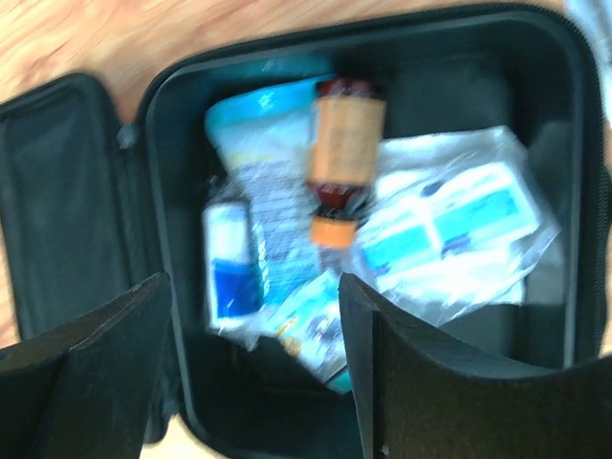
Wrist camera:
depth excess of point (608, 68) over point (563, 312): 5 cm
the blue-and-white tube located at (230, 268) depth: 27 cm
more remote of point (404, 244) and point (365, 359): point (404, 244)
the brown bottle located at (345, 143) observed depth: 24 cm
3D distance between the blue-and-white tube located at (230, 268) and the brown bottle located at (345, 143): 11 cm
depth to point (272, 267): 28 cm
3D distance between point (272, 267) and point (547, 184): 17 cm
